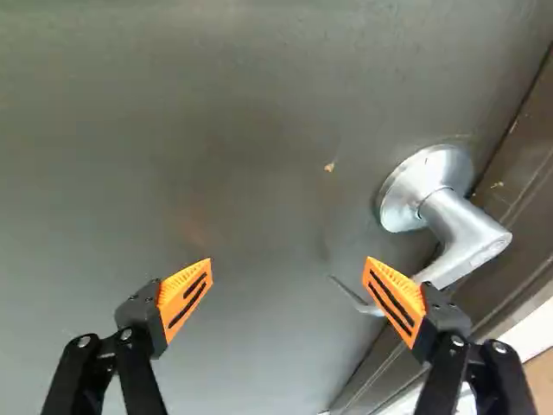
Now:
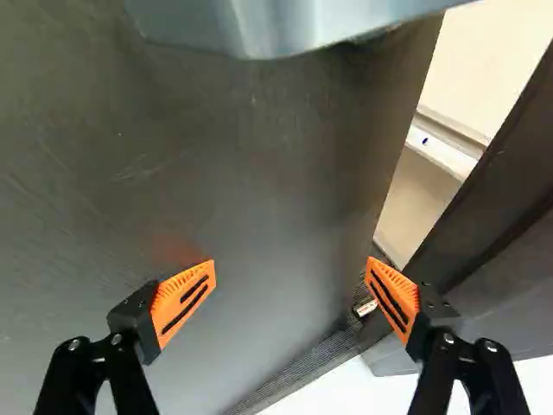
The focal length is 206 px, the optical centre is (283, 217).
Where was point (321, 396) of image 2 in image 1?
out of view
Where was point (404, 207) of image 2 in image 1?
hidden
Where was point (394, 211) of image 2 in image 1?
hidden
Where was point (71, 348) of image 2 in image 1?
on the gripper
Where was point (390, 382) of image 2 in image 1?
out of view
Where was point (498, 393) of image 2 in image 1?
on the gripper
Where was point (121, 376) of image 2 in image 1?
on the gripper
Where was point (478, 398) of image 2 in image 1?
on the gripper
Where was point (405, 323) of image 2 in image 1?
on the gripper
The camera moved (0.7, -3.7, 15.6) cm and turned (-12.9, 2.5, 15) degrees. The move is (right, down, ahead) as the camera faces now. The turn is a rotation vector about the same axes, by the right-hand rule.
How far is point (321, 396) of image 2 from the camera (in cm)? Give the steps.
Same point in image 1: out of view, so can't triangulate
Depth ≈ 78.7 cm
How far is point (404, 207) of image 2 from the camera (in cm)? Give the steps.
Same point in image 1: hidden, so can't triangulate
Depth ≈ 87.1 cm
